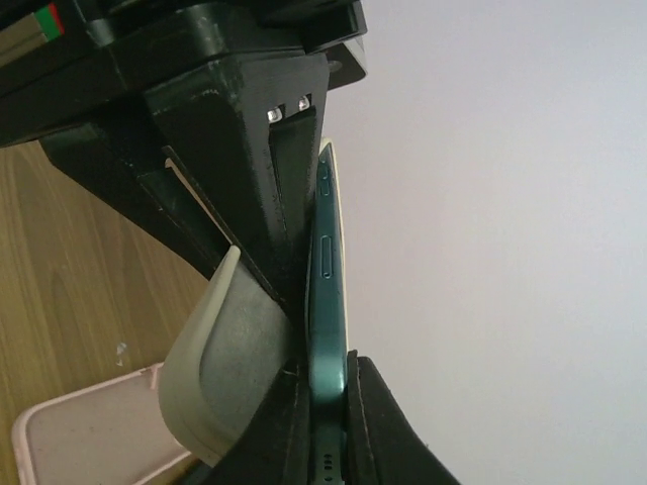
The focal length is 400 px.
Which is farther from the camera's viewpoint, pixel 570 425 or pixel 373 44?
pixel 373 44

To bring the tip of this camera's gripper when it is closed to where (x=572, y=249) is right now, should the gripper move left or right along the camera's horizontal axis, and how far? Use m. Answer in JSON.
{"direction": "right", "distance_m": 0.271}

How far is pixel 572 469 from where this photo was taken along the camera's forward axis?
0.45 m

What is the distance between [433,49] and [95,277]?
1.445 feet

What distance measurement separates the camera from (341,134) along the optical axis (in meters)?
0.53

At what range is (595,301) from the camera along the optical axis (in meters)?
0.42

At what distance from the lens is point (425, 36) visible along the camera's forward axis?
47.8cm

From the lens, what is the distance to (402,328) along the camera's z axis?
0.52m

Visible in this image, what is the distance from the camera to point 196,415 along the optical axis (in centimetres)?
7.5

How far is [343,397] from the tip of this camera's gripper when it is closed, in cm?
2.1

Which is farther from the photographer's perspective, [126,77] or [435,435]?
[435,435]

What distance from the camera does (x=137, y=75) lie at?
7.4 centimetres

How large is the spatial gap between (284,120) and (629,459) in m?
0.53

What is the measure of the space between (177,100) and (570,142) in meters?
0.46

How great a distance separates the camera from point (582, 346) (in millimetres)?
432

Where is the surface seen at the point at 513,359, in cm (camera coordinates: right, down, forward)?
(22.1, 13.6, 46.2)

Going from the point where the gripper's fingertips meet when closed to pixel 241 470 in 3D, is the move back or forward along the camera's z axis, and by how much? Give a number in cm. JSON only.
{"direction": "back", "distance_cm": 4.5}

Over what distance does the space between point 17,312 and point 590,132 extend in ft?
1.75

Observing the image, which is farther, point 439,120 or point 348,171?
point 348,171

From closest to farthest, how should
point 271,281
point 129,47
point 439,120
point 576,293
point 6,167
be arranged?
1. point 129,47
2. point 271,281
3. point 6,167
4. point 576,293
5. point 439,120

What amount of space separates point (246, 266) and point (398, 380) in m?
0.47

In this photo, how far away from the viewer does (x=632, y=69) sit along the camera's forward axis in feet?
1.30

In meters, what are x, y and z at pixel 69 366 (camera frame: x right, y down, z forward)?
(-0.178, 0.085, 0.272)

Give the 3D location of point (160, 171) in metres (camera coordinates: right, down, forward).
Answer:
(-0.040, -0.018, 0.096)

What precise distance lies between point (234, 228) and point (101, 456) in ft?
0.85

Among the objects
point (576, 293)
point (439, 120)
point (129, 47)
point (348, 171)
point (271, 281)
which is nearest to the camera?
point (129, 47)

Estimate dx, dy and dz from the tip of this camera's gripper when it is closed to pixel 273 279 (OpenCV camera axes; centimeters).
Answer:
(-1.4, -2.4, 1.0)
